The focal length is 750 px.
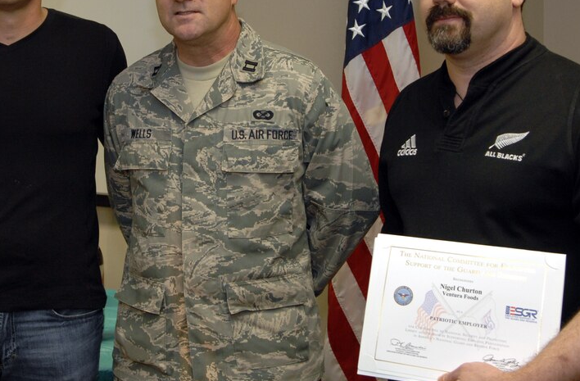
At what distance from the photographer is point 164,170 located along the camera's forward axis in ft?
5.38

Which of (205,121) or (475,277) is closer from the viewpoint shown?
(475,277)

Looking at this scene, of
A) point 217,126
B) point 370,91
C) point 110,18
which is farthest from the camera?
point 110,18

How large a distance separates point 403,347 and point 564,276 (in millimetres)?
286

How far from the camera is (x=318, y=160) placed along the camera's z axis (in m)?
1.71

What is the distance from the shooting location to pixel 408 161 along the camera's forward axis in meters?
1.43

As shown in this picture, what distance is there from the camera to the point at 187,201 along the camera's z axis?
1608 millimetres

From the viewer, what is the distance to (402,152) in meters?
1.45

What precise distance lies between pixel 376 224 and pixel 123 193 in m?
0.91

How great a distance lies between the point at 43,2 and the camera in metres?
3.11

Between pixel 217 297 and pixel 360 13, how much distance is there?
1.20m

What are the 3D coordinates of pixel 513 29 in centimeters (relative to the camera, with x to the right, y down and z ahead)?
(41, -30, 138)

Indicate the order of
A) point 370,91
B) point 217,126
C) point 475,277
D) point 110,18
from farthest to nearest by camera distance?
point 110,18 → point 370,91 → point 217,126 → point 475,277

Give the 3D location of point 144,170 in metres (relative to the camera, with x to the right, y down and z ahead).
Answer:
(-0.33, -0.04, 1.66)

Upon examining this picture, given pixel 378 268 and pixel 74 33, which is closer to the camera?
pixel 378 268

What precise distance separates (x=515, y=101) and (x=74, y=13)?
227 centimetres

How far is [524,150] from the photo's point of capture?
1271 millimetres

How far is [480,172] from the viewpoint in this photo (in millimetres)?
1299

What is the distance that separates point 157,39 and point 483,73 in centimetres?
186

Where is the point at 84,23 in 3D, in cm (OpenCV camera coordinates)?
(-51, -42, 183)

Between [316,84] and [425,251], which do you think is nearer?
[425,251]

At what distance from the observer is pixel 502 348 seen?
1.22m

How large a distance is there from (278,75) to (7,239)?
0.71 meters
